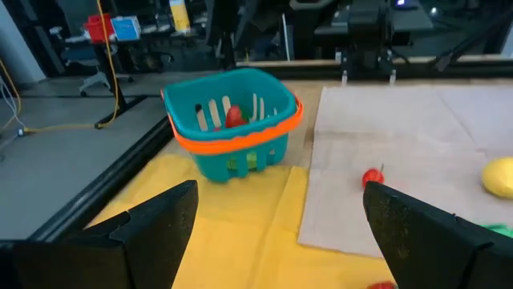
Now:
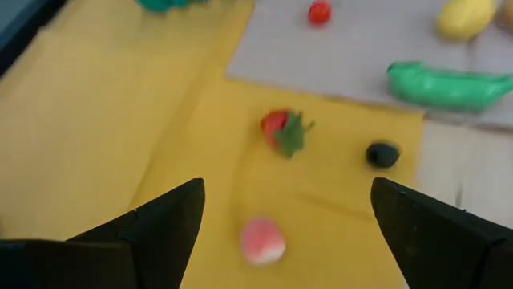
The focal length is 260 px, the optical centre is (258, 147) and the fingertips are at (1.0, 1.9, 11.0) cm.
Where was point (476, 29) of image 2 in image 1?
out of view
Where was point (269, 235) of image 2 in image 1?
out of view
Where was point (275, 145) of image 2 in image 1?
out of view
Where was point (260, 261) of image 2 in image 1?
out of view
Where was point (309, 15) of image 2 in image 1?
[363, 181]
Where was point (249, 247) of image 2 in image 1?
out of view
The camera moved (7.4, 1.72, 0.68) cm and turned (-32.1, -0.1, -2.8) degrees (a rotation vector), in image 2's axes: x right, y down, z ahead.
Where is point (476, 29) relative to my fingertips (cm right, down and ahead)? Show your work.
In image 1: out of view, so can't triangulate
Estimated depth ≈ 23.8 cm
Right of the camera ≈ 20.1 cm
Down from the camera ≈ -10.9 cm
From the fingertips = (right, down, depth) − fingertips = (20.1, -10.9, 23.8) − (1.0, 1.9, 11.0) = (19.1, -12.8, 12.8) cm
Is that point where the fingertips would close? no
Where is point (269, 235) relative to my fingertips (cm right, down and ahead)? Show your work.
In image 1: out of view, so can't triangulate
Estimated depth ≈ 17.6 cm
Right of the camera = (x − centre x) × depth / focal length = (269 − 258) × 17.6 / 260 = 0.7 cm
Down from the camera = (y − centre y) × depth / focal length = (235 − 147) × 17.6 / 260 = 6.0 cm
From the fingertips = (right, down, depth) − fingertips = (0.7, 6.0, 17.6) − (1.0, 1.9, 11.0) = (-0.3, 4.1, 6.6) cm
Is that point where the fingertips would close? no
